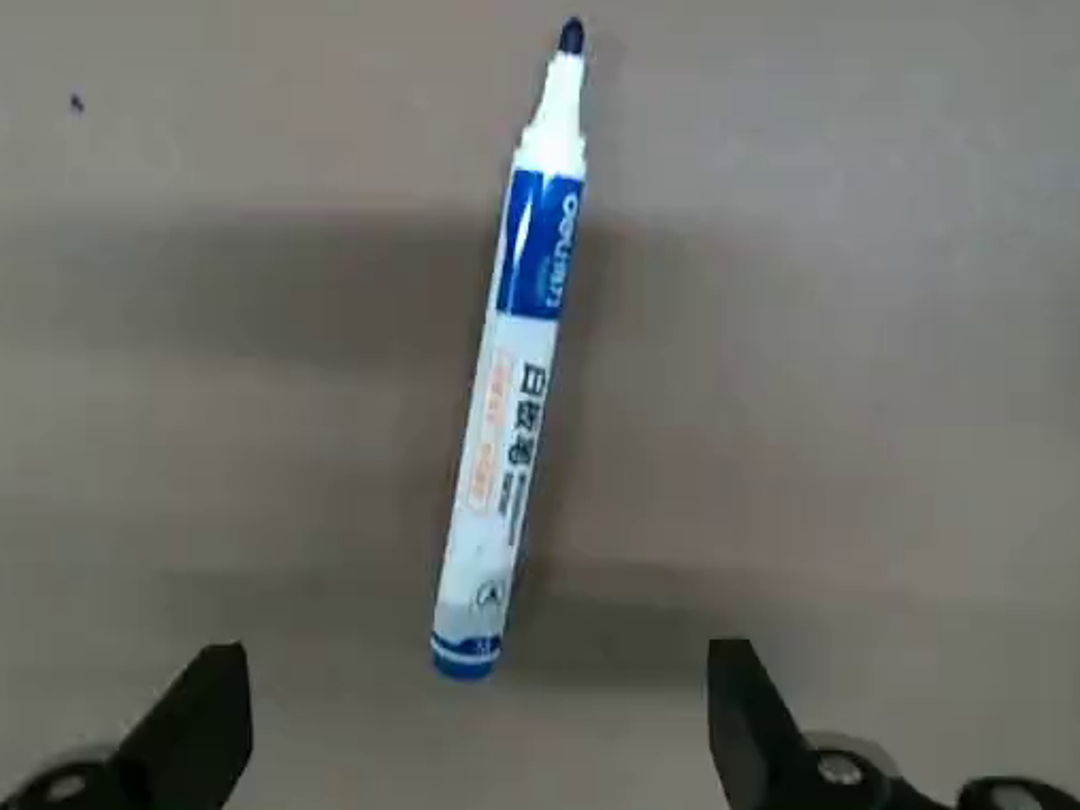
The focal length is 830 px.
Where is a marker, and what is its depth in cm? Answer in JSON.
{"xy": [512, 359], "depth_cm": 16.5}
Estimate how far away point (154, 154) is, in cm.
17.8
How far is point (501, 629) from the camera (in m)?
0.179
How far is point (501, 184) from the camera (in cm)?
17.2
